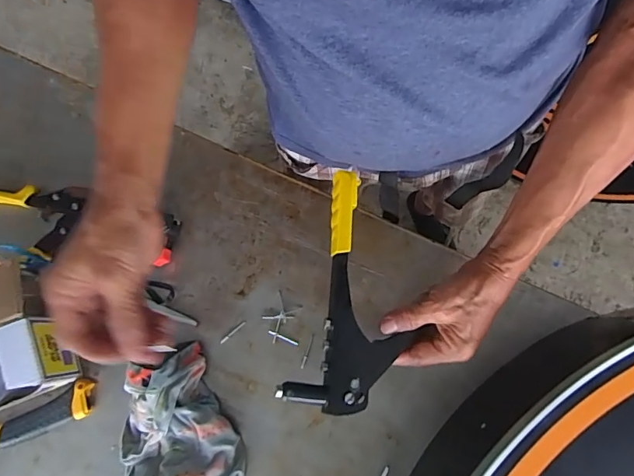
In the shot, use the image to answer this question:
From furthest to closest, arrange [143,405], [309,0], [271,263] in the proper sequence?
[271,263] → [143,405] → [309,0]

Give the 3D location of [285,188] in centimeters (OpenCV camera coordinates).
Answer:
(-4.2, -6.5, 58.5)

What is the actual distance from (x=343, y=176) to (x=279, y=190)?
149mm

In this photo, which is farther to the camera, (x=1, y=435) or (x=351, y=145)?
(x=1, y=435)

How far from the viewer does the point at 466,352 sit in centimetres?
40.6

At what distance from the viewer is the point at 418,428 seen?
52.4 centimetres

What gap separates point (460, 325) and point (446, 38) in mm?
245

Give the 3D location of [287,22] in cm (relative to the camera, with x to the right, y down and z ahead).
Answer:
(-1.8, -13.3, 27.7)

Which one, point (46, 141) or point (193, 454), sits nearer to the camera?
point (193, 454)

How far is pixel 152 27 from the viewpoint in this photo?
1.181ft

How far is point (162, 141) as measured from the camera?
14.83 inches

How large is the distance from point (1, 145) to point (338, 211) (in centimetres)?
48.7

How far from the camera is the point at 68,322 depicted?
1.111 ft

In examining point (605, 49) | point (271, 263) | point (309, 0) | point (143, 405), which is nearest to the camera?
point (309, 0)

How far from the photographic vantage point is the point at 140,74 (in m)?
0.358

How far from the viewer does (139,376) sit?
507 millimetres

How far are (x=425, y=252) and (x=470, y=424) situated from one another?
0.272 m

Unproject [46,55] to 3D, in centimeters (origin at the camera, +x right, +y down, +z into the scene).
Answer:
(-87.4, -58.9, 143.9)

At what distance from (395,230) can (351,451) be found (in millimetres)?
274

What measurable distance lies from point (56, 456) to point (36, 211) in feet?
0.988

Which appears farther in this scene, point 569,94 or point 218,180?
point 218,180

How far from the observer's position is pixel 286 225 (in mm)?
573

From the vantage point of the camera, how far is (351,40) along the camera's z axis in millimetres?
293
